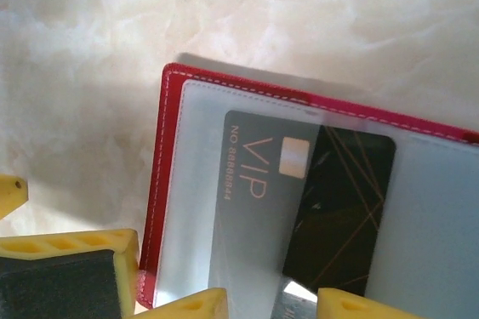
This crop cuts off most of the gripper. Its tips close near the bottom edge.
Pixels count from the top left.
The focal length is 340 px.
what's the side-to-side gap from the fingers to the open card holder seen at (158,184)
A. right 1.8 in
B. left 1.8 in
-> B. left 1.8 in
distance from camera to the open card holder seen at (158,184)?
A. 5.3 in
B. 2.5 in
-> A. 5.3 in
how far do I still have to push forward to be even with the black credit card seen at (339,201)
-> 0.7 in
Tell me how to nudge the arm so it's aiming right at the black credit card seen at (339,201).
A. right 0.8 in / up 0.9 in
B. right 0.8 in / down 0.9 in
-> A. right 0.8 in / up 0.9 in
Please tell me how far I should go up or down in the gripper frame to center on the open card holder seen at (158,184).
-> Up 0.5 in
